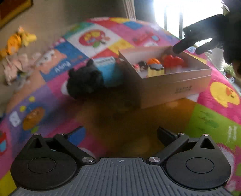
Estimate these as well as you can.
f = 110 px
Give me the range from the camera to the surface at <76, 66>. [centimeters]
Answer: 38.0 cm
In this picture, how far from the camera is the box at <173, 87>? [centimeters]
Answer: 20.1 cm
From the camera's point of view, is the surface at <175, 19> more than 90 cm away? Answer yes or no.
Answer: yes
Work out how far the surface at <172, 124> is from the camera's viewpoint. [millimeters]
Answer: 185 mm
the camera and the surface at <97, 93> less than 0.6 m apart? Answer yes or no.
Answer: yes
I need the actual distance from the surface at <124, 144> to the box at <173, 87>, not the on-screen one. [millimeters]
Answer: 138 mm
